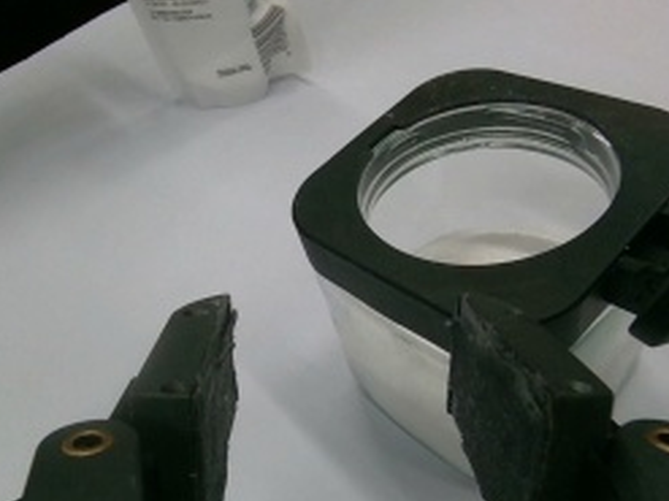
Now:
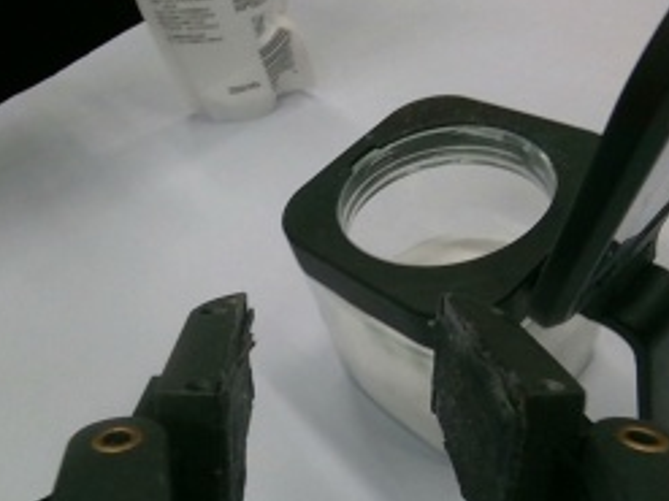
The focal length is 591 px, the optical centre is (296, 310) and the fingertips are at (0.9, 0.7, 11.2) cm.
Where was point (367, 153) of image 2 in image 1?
[388, 133]
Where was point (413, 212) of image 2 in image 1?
[434, 203]
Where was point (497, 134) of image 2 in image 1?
[539, 112]
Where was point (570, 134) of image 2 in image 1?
[631, 110]
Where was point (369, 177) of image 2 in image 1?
[391, 161]
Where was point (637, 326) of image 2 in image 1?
out of view
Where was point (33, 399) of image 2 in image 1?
[6, 403]
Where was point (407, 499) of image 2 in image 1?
out of view
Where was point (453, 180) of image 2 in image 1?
[483, 167]
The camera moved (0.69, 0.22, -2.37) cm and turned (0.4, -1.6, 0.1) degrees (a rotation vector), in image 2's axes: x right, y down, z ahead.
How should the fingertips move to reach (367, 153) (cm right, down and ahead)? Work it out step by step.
Same point in image 1: (388, 133)
Lens distortion: small
Corrected for the turn = (388, 133) rotated by (-0.4, 1.6, -0.1) degrees = (404, 136)
Shift in x = 404 − 367 = 37 px
Pixels from centre = 404 − 296 = 108 px
Depth = (focal length × move right − pixels from centre × move ahead) ÷ shift = (591 × 0.69 − 108 × (-2.37)) ÷ 37 = (407.79 − (-255.96)) ÷ 37 = 663.75 ÷ 37 = 17.9 cm
Right of the camera = (x − centre x) × depth ÷ focal length = (367 − 296) × 17.9 ÷ 591 = 2.2 cm
Down from the camera = (y − centre y) × depth ÷ focal length = (153 − 310) × 17.9 ÷ 591 = -4.8 cm
Offset = (right, down, depth) − fingertips = (2.2, -4.8, 17.9) − (0.9, 0.7, 11.2) = (1.3, -5.5, 6.7) cm
Would the fingertips close on that exact spot? no
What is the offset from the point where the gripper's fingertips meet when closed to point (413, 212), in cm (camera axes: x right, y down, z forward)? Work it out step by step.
Same point in image 1: (434, 203)
Lens distortion: small
Corrected for the turn = (434, 203) rotated by (-0.4, 1.6, -0.1) degrees = (451, 206)
Shift in x = 451 − 413 = 38 px
Pixels from centre = 451 − 296 = 155 px
Depth = (focal length × move right − pixels from centre × move ahead) ÷ shift = (591 × 0.69 − 155 × (-2.37)) ÷ 38 = (407.79 − (-367.35)) ÷ 38 = 775.14 ÷ 38 = 20.4 cm
Right of the camera = (x − centre x) × depth ÷ focal length = (413 − 296) × 20.4 ÷ 591 = 4.0 cm
Down from the camera = (y − centre y) × depth ÷ focal length = (212 − 310) × 20.4 ÷ 591 = -3.4 cm
Offset = (right, down, depth) − fingertips = (4.0, -3.4, 20.4) − (0.9, 0.7, 11.2) = (3.1, -4.1, 9.2) cm
Would the fingertips close on that exact spot? no
